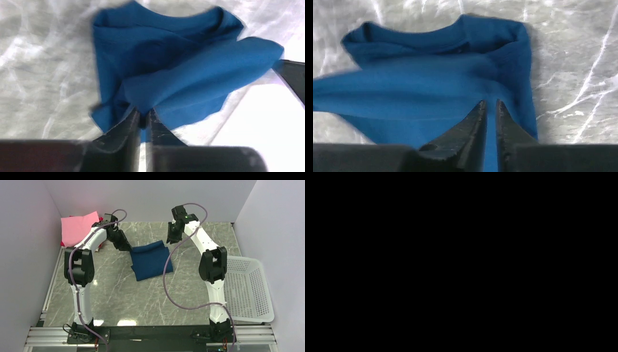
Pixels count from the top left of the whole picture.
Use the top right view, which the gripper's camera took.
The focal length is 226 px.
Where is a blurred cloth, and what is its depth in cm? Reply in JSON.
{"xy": [443, 85], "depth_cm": 22.2}
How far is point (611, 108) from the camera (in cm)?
22.2
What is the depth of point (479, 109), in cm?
12.6
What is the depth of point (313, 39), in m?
0.313
